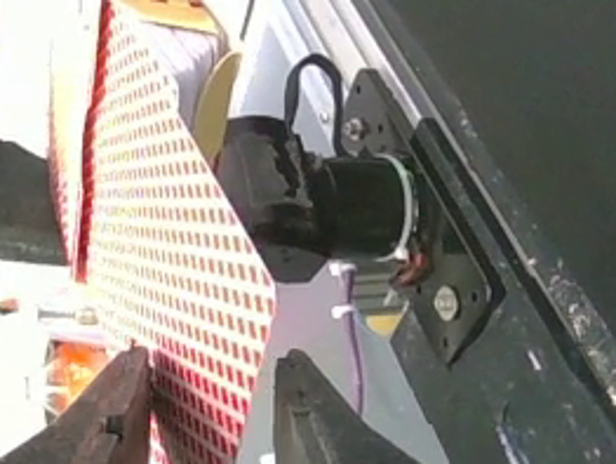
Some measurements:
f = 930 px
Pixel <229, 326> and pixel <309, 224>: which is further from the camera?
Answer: Pixel <309, 224>.
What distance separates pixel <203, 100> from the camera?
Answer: 158 millimeters.
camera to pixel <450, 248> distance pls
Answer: 532 millimeters.
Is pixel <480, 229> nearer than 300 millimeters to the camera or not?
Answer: No.
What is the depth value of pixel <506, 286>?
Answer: 494 millimeters.
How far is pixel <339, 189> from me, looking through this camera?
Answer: 532 millimeters.
